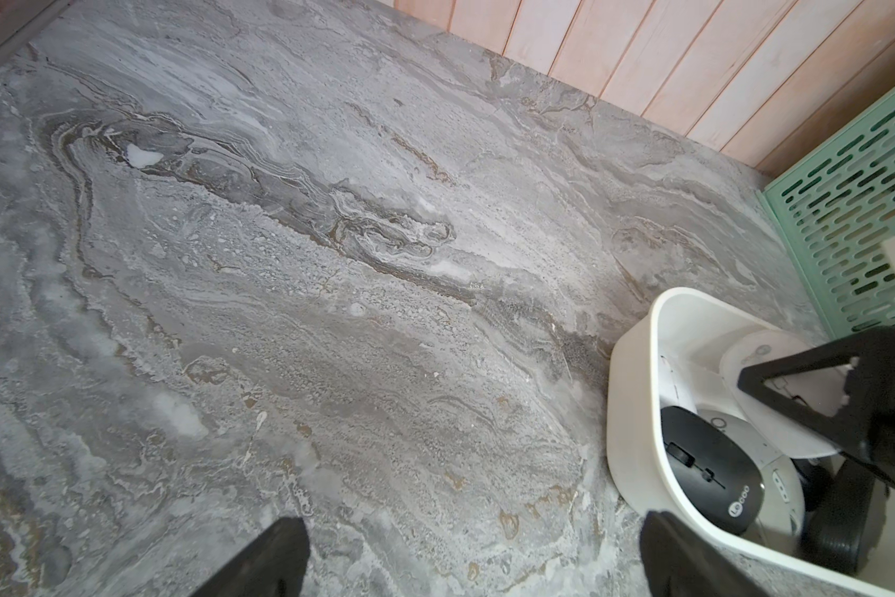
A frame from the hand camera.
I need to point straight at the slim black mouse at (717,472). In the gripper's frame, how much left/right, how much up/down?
In gripper coordinates, pointing the fingers straight at the slim black mouse at (717,472) calls for a shift of 5.8 inches to the right and 3.3 inches down.
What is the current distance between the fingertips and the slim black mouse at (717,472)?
The distance separating the slim black mouse at (717,472) from the fingertips is 7.6 inches.
